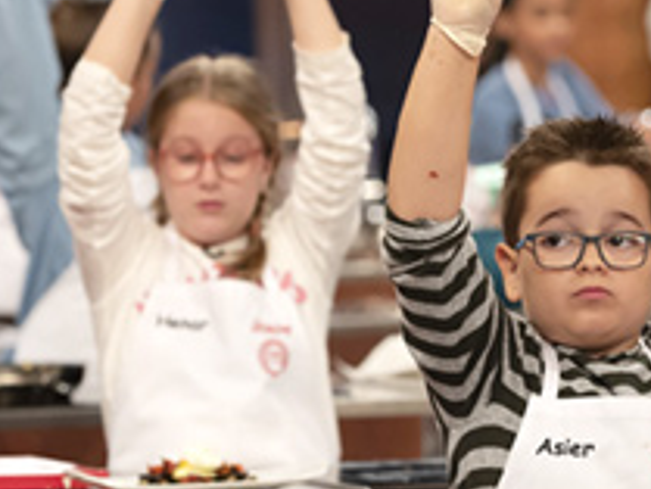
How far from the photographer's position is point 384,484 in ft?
20.7

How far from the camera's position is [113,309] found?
711cm

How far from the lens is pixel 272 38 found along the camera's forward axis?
759 inches

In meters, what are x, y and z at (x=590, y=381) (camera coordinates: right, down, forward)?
(0.27, 0.14, 5.20)

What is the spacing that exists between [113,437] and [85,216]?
1.21ft

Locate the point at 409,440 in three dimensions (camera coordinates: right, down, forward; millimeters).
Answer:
(141, 329, 8630)

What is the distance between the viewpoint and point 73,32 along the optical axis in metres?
8.96

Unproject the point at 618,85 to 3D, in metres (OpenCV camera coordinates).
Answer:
(1.01, -0.55, 17.76)

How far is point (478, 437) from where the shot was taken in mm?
5252

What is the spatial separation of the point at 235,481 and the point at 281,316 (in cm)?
77

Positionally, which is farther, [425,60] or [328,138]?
[328,138]

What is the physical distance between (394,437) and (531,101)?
4.56 metres

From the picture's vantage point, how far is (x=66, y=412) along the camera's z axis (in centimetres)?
827

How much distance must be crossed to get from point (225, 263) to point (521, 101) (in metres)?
6.03

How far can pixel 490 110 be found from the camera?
13.1m

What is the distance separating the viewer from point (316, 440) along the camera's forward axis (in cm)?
708

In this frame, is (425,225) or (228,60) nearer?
(425,225)

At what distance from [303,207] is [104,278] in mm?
291

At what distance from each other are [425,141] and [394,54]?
555 inches

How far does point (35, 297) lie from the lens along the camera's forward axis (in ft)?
30.3

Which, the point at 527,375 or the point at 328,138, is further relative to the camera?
the point at 328,138
